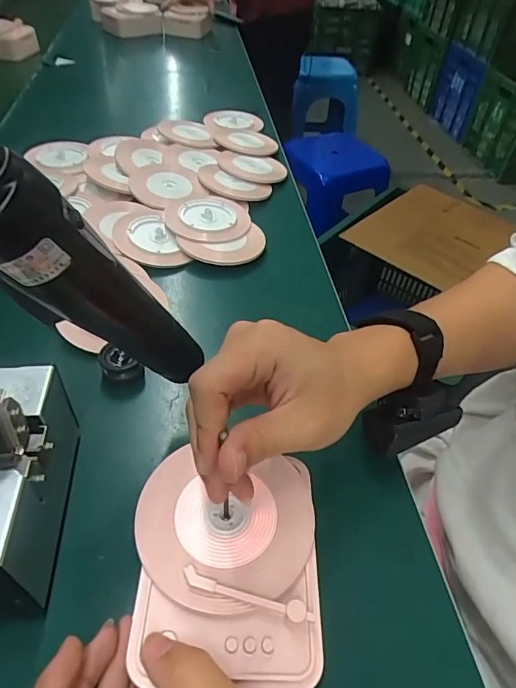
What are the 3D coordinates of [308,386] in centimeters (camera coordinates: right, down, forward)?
(2.7, 2.2, 23.9)

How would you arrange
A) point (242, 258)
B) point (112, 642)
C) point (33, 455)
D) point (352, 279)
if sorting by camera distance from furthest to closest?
point (352, 279) → point (242, 258) → point (33, 455) → point (112, 642)

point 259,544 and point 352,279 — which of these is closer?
point 259,544

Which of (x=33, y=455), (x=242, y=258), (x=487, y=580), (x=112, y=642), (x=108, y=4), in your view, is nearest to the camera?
(x=112, y=642)

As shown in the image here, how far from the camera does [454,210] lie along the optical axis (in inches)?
46.87

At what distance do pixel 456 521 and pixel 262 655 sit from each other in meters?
0.199

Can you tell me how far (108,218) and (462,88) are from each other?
7.966 ft

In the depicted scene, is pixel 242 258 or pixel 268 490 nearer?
pixel 268 490

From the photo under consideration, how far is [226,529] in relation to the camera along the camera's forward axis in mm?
261

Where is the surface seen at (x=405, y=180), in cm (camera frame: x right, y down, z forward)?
(66.9, -73.9, 203.8)

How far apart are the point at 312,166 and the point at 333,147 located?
5.05 inches

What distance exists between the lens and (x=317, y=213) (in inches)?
54.71

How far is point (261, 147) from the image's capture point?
26.94 inches

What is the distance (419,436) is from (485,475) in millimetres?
102

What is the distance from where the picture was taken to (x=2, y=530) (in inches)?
8.67

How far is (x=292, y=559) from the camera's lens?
253 millimetres

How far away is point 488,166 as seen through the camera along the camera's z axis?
205.7 cm

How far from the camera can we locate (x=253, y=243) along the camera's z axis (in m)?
0.517

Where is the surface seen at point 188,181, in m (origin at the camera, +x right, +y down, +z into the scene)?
(-0.092, -0.214, 0.594)

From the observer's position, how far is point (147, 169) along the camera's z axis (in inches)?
23.49

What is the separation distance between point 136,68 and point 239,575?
1.223 metres

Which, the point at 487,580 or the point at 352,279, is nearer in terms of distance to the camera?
the point at 487,580

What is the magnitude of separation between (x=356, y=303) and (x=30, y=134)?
3.353ft
